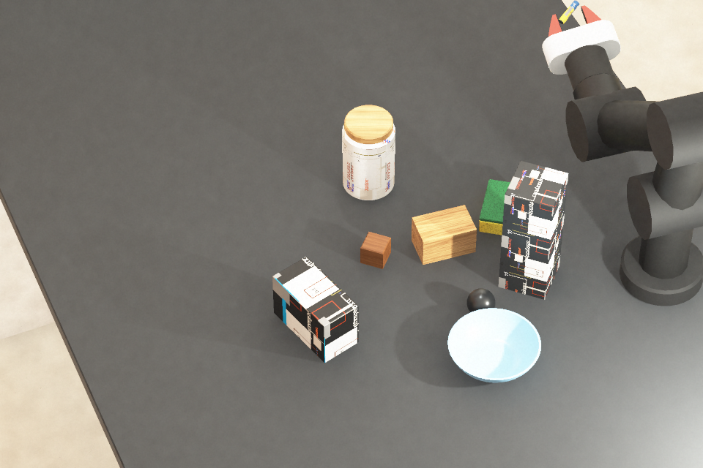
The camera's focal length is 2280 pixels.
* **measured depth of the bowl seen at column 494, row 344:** 3.36 metres
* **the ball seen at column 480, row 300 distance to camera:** 3.37 metres
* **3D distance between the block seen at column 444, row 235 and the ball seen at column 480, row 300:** 0.13 metres
